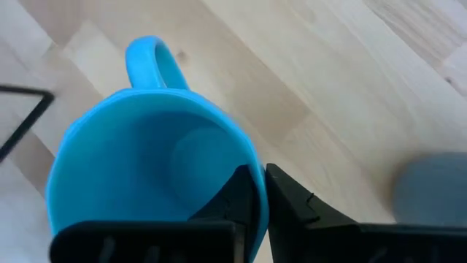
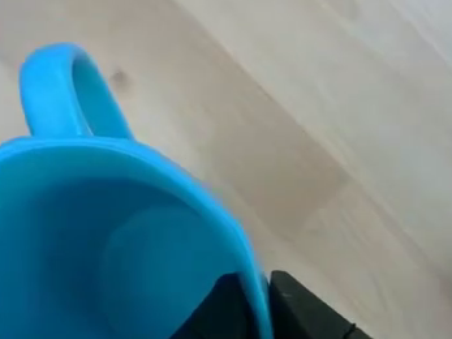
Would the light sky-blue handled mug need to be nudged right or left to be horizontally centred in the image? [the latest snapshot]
right
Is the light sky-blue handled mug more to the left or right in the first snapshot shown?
left
